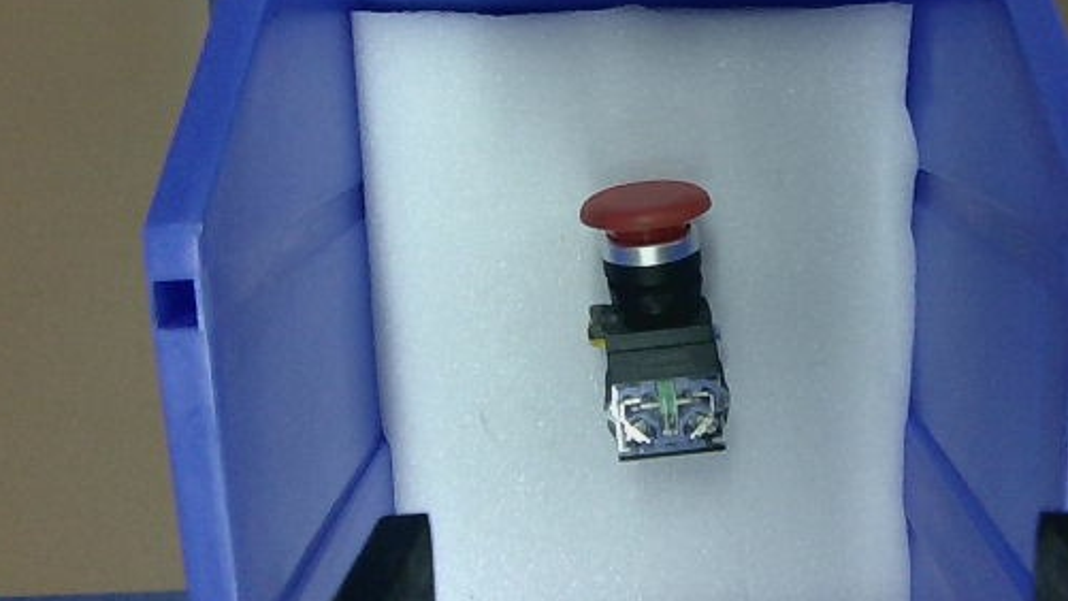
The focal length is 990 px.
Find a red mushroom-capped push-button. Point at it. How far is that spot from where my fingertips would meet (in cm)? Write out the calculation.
Where the fingertips would meet: pixel (742, 532), depth: about 16.0 cm
Red mushroom-capped push-button: pixel (640, 212), depth: about 28.0 cm
Forward = object depth - fingertip depth = 28.0 - 16.0 = 12.0 cm
Right of the fingertips: about -2.0 cm
Down from the fingertips: about -4.7 cm
Straight-line distance = sqrt(forward^2 + right^2 + down^2) = sqrt(12.0^2 + (-2.0)^2 + (-4.7)^2) = 13.0 cm
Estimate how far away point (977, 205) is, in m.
0.27
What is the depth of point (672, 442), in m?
0.29
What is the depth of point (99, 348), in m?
0.34
